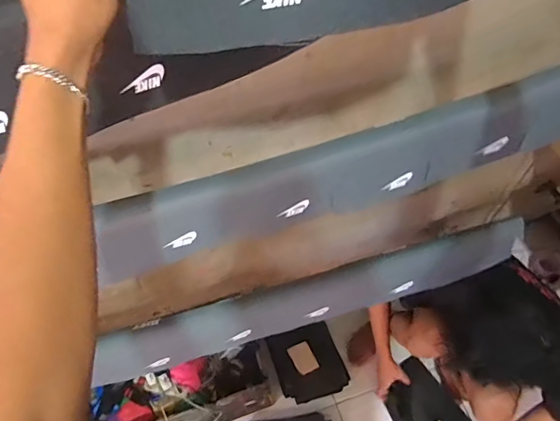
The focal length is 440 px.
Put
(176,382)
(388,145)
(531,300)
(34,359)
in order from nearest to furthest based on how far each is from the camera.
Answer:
(34,359) → (388,145) → (531,300) → (176,382)

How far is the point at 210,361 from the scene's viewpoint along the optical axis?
4.368 feet

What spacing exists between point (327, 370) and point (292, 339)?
14.1cm

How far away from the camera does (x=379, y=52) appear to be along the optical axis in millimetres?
784

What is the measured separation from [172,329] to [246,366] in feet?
1.949

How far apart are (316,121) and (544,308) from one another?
26.58 inches

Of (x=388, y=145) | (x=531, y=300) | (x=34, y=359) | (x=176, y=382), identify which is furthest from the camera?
(x=176, y=382)

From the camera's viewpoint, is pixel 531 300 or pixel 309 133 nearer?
pixel 309 133

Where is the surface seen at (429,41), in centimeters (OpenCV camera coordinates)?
(26.4, -29.9, 81.9)

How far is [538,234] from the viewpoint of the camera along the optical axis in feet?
4.951

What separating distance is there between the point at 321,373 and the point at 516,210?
2.774 feet

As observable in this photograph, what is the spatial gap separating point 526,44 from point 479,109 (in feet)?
1.038

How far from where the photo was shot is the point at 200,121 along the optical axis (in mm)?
822

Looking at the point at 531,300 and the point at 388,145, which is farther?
the point at 531,300

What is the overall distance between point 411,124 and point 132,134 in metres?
0.494

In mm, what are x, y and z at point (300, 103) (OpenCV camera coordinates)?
(35, -195, 828)

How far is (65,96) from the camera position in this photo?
284 mm

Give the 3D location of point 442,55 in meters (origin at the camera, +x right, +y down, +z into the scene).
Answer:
(0.312, -0.296, 0.884)

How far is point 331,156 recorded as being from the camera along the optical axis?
832 mm

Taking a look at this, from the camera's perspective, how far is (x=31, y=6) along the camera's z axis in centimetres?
29.0

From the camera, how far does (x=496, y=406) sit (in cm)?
101.2

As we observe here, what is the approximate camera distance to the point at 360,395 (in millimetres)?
1340

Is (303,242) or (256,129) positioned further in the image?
(303,242)
